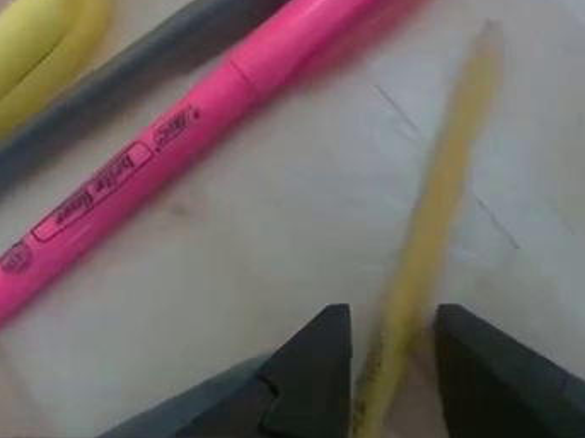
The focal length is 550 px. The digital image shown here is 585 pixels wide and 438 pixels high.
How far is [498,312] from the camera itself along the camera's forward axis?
10.5cm

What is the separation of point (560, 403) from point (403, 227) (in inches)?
2.02

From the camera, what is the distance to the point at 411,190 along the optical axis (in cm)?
11.1

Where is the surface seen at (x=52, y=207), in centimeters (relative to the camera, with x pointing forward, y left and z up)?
(11.9, 4.9, 0.2)

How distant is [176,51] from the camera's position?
0.12 meters

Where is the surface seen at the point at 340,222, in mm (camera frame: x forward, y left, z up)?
(112, -10, -1)

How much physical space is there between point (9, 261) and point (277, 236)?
0.05 metres

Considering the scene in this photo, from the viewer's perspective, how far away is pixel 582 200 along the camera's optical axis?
0.11 meters

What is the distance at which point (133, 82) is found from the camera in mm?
120

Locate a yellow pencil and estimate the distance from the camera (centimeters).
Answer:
[428,246], 10.9 centimeters

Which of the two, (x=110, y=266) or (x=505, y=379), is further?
(x=110, y=266)

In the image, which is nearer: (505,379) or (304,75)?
(505,379)

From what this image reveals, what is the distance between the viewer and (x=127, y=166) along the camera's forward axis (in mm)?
112

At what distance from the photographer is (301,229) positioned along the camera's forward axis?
0.368 feet

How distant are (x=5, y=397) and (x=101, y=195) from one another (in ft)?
0.14

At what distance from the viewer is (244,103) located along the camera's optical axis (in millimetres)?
114

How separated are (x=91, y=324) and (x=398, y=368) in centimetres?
6.1
